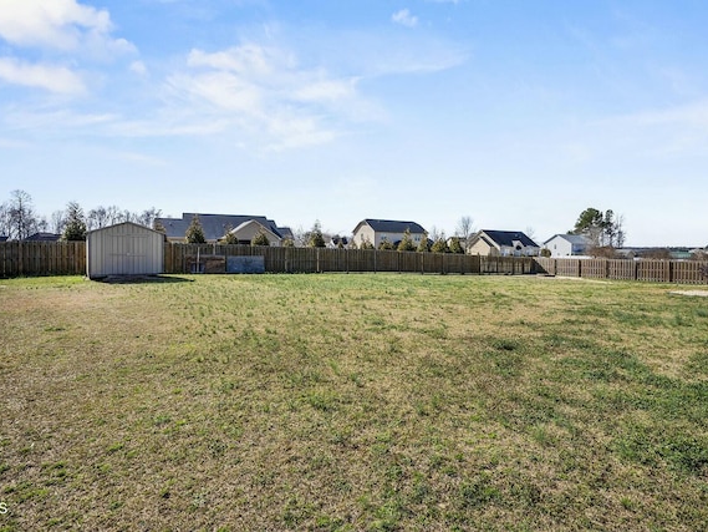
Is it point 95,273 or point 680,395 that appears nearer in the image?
point 680,395

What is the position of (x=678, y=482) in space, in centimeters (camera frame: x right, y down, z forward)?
(229, 153, 301)

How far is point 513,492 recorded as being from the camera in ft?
9.49

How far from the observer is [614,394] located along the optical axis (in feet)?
15.2

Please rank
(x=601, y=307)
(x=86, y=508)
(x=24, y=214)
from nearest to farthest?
(x=86, y=508)
(x=601, y=307)
(x=24, y=214)

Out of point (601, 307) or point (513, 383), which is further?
point (601, 307)

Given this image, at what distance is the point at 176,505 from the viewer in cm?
274

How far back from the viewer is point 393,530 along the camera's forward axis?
2519 millimetres

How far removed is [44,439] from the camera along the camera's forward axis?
3564mm

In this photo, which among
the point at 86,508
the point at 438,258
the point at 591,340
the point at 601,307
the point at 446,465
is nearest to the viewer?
the point at 86,508

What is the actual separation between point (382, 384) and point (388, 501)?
7.13 ft

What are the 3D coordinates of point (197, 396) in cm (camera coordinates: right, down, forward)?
(-160, 134, 450)

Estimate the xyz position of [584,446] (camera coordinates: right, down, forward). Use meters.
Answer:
(1.89, 1.48, 3.52)

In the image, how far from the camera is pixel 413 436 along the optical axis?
368cm

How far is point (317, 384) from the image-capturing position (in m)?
4.92

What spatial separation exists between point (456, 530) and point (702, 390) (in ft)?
12.9

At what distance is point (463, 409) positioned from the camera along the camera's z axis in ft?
14.0

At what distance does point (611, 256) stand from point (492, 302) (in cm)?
4264

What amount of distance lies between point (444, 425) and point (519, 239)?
6441 centimetres

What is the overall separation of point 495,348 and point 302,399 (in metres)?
3.37

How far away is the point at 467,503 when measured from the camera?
9.07 feet

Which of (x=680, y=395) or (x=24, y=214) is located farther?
(x=24, y=214)

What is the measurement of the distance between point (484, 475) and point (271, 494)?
1491 millimetres
